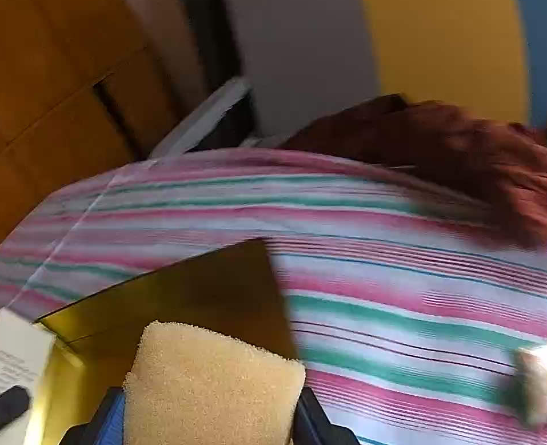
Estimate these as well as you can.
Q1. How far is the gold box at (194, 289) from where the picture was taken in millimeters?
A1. 323 mm

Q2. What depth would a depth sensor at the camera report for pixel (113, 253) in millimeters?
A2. 446 mm

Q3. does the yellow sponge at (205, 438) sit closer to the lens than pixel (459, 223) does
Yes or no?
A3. yes

